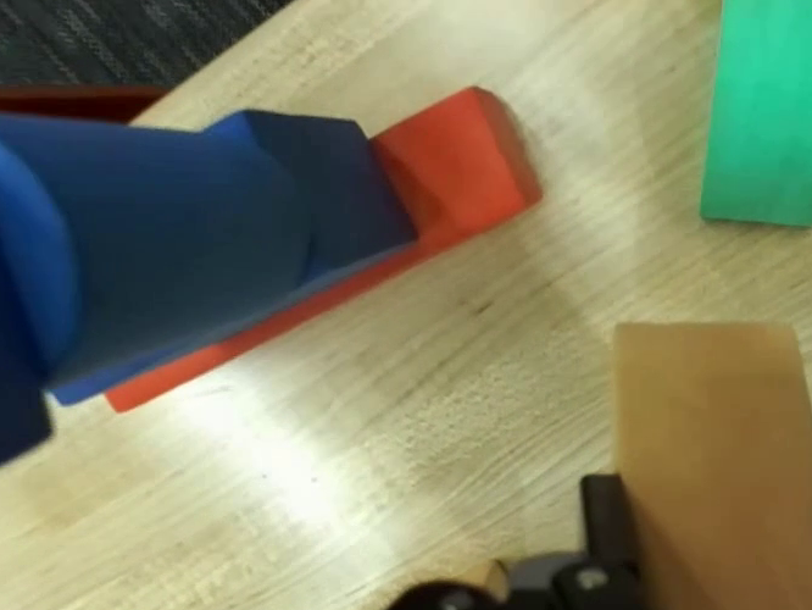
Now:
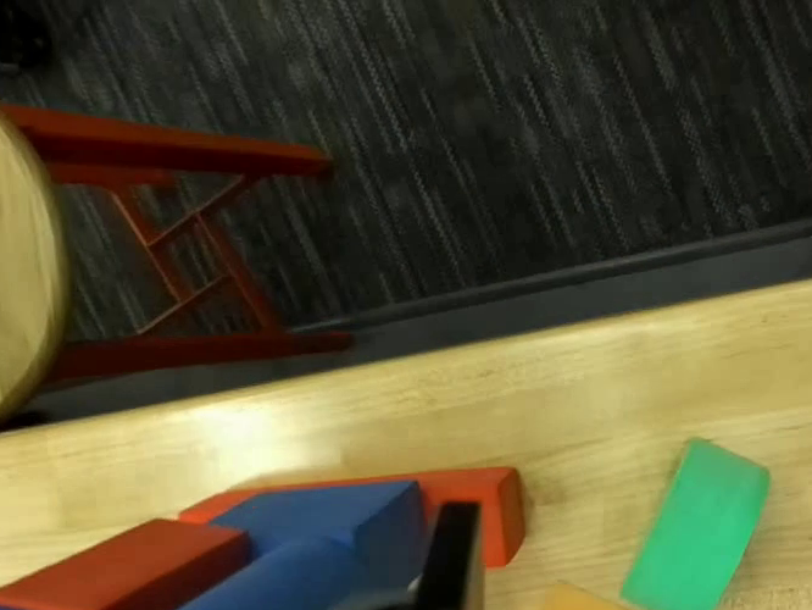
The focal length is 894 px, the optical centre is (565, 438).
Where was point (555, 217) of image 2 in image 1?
hidden
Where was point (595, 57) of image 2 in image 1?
out of view
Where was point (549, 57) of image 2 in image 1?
out of view
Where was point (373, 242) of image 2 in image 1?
hidden
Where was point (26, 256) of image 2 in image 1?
out of view
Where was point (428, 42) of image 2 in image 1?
out of view
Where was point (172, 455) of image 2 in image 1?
hidden
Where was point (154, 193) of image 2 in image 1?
hidden
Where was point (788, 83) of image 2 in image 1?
out of view
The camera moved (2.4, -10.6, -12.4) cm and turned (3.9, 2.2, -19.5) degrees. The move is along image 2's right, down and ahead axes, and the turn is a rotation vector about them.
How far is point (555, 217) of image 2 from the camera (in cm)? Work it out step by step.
Match in image 1: hidden, so can't triangulate
Depth by eye ~ 133.8 cm
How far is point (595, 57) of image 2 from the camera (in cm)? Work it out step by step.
Match in image 1: out of view, so can't triangulate
Depth by eye ~ 128.2 cm
